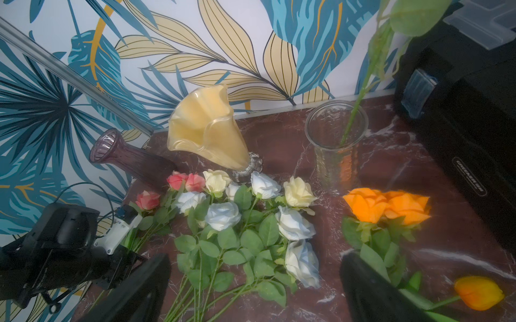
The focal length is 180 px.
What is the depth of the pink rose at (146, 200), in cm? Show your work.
Real size ≈ 6.7 cm
Endpoints: (137, 199), (159, 202)
Size in pixels = √((159 - 137)² + (202 - 199)²) = 22 px
Distance = focal length · real size / size in pixels = 180 · 6.7 / 22 = 54.8 cm
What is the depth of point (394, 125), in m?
0.409
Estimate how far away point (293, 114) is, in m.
0.538
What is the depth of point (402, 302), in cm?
6.2
